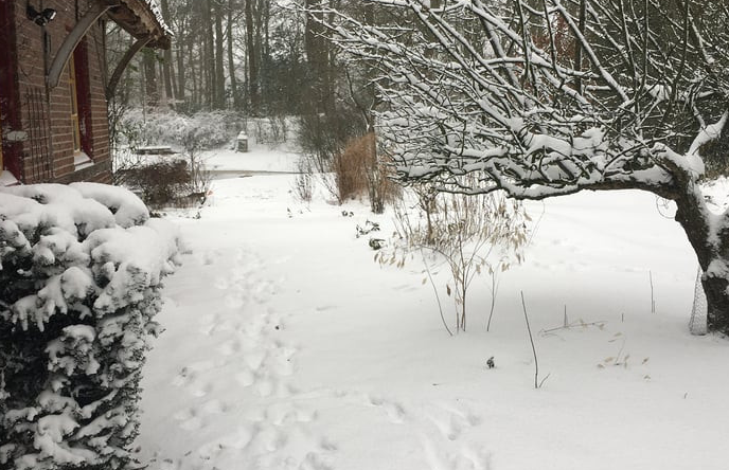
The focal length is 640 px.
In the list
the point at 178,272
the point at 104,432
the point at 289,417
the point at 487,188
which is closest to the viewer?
the point at 104,432

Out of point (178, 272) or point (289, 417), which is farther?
point (178, 272)

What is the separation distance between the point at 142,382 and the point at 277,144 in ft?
81.2

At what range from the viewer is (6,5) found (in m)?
5.20

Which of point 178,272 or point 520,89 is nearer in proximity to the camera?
point 520,89

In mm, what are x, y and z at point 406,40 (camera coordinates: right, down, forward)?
(319, -1480, 4851)

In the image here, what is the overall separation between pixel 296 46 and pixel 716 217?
1092 inches

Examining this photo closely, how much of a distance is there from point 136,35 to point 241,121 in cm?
2021

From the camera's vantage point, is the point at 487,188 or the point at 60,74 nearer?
the point at 487,188

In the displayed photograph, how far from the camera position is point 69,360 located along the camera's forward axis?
2283 millimetres

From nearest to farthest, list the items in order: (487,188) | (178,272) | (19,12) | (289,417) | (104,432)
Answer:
1. (104,432)
2. (289,417)
3. (487,188)
4. (19,12)
5. (178,272)

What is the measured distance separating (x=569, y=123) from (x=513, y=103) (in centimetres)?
46

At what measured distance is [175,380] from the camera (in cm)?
380

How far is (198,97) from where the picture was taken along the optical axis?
35499mm

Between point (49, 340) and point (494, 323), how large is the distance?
289cm

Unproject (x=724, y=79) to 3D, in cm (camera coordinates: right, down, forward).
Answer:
(220, -95, 388)

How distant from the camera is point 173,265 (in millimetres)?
2815

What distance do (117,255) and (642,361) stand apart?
2.78m

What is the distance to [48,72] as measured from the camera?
6.06 m

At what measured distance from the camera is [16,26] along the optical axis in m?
5.28

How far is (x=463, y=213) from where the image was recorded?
7.23 metres

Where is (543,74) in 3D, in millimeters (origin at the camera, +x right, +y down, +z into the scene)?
(1112, -1000, 3961)

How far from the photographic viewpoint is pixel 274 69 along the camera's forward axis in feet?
99.6
